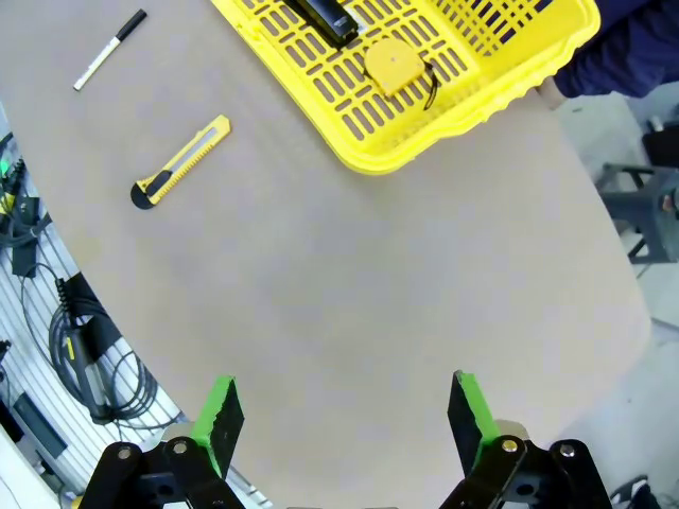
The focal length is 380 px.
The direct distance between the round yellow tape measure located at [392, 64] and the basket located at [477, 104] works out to 19.0 centimeters.
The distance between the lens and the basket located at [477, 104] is 22.2 centimeters.
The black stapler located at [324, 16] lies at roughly 34.9 centimeters from the camera.
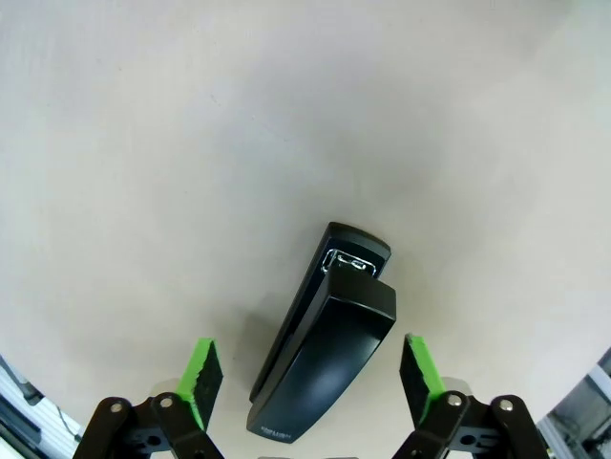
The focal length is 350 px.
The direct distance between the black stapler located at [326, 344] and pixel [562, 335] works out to 17.5 centimeters.
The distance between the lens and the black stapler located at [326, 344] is 12.3 centimeters.
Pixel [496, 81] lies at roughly 13.7 centimeters from the camera.
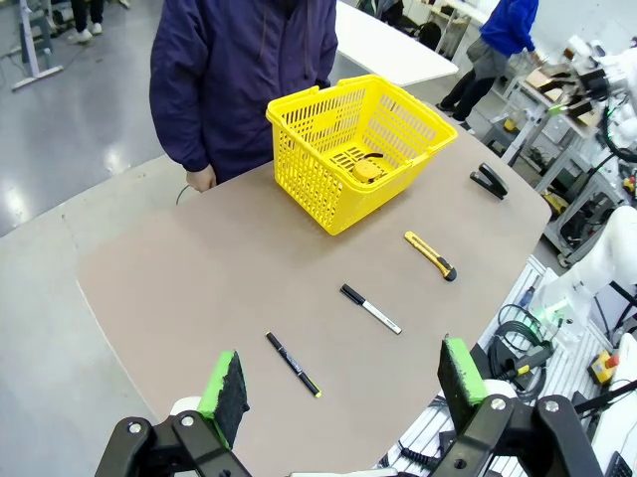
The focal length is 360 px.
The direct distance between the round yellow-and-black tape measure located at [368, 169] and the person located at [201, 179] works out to 40.1 centimeters.
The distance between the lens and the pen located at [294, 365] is 55.6 centimeters.
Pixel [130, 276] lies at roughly 57.6 centimeters from the camera.
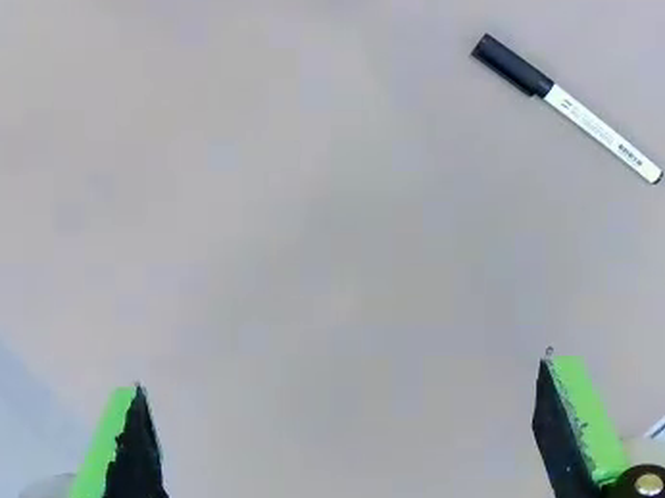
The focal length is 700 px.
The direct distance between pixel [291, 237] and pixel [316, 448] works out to 15.2 centimeters.
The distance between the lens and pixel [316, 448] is 47.5 centimeters.
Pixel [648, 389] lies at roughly 42.8 centimeters from the camera.
